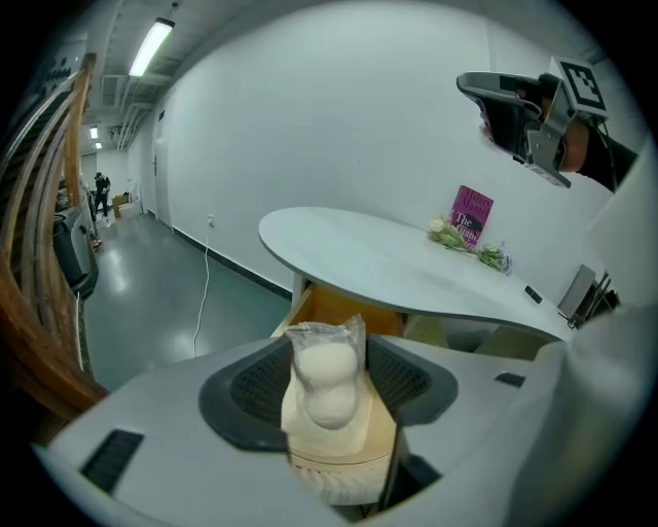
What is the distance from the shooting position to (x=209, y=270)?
1200 mm

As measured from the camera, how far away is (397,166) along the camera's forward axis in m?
0.573

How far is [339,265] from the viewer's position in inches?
8.04

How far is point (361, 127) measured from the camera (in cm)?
55.4

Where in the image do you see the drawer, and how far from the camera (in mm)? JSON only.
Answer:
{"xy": [339, 310], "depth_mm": 370}

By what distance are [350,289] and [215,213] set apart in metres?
1.451

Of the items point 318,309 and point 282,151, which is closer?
point 318,309

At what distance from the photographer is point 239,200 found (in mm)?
963

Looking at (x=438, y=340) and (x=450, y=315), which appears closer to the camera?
(x=450, y=315)

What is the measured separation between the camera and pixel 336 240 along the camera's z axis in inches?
11.24

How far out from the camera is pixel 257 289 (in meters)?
1.149

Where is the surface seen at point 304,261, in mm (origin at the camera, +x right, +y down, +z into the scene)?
(-31, -1, 193)

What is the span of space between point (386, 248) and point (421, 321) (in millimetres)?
541

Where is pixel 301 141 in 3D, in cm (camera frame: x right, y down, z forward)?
(-14.4, -62.5, 67.1)

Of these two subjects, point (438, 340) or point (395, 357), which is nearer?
point (395, 357)

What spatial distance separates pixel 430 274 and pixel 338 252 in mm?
162

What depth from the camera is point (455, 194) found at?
0.518 m

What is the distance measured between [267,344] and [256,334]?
0.991 meters
